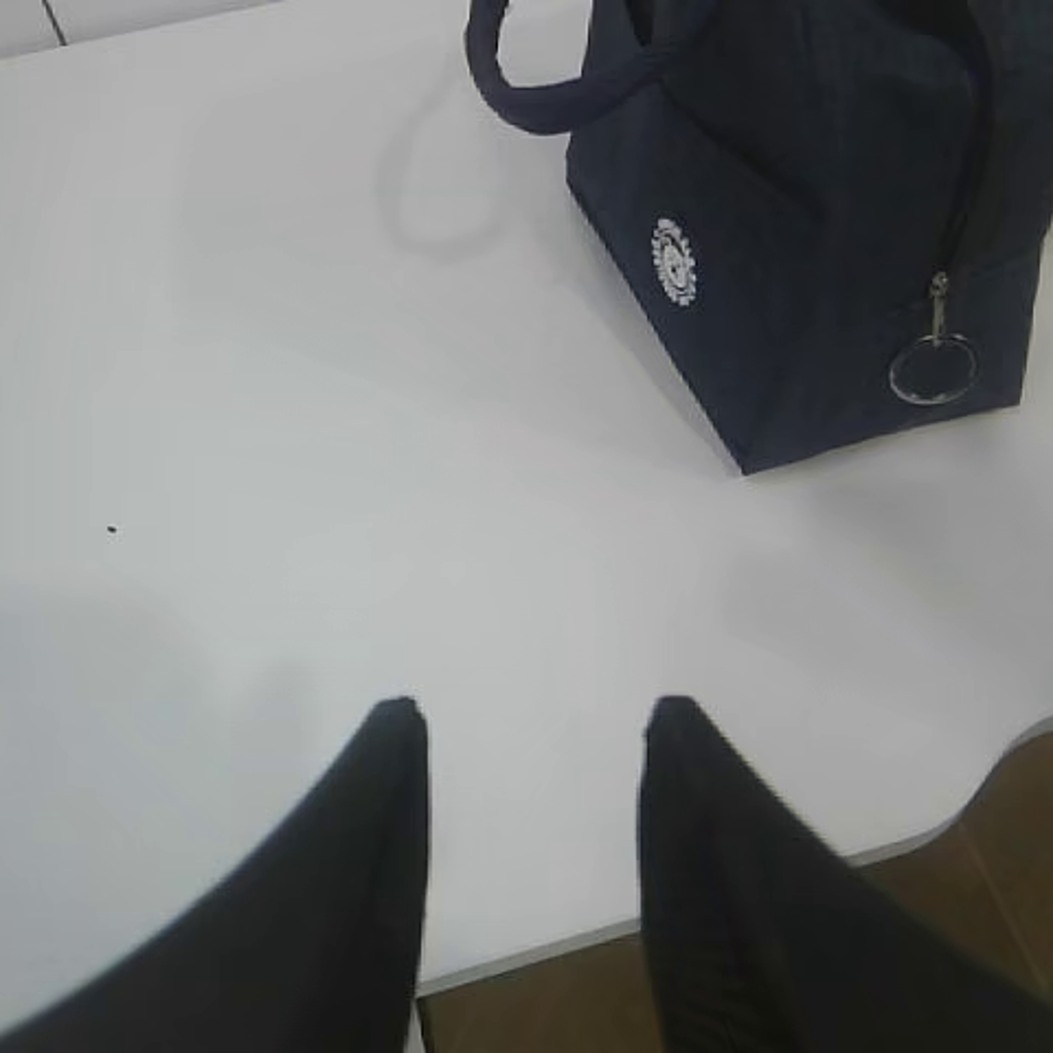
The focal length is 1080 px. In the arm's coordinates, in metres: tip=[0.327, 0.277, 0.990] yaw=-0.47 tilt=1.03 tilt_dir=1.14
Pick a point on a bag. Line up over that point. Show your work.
Bag: pixel (814, 185)
Going straight down, the gripper lands: below the image
Gap right in the image ≈ 0.085 m
Gap up in the image ≈ 0.234 m
Image right, in the arm's axes = (cos(yaw), sin(yaw)) = (cos(-0.47), sin(-0.47)) = (0.892, -0.453)
Image up, in the arm's axes = (-sin(yaw), cos(yaw)) = (0.453, 0.892)
Move = gap right · image right + gap up · image up = 0.085 · (0.892, -0.453) + 0.234 · (0.453, 0.892) = (0.182, 0.170) m
Target = tip + move = (0.327, 0.277) + (0.182, 0.170) = (0.509, 0.447) m
Distance to move = √(0.182² + 0.170²) = 0.249 m
Lined up already (within 0.02 m)? 0.249 ≥ 0.02, so no
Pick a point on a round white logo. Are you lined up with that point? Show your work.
Round white logo: pixel (674, 262)
Going straight down, the gripper lands: below the image
Gap right in the image ≈ 0.051 m
Gap up in the image ≈ 0.287 m
Image right, in the arm's axes = (cos(yaw), sin(yaw)) = (cos(-0.47), sin(-0.47)) = (0.892, -0.453)
Image up, in the arm's axes = (-sin(yaw), cos(yaw)) = (0.453, 0.892)
Move = gap right · image right + gap up · image up = 0.051 · (0.892, -0.453) + 0.287 · (0.453, 0.892) = (0.176, 0.233) m
Target = tip + move = (0.327, 0.277) + (0.176, 0.233) = (0.503, 0.510) m
Distance to move = √(0.176² + 0.233²) = 0.292 m
Lined up (within 0.02 m)? 0.292 ≥ 0.02, so no
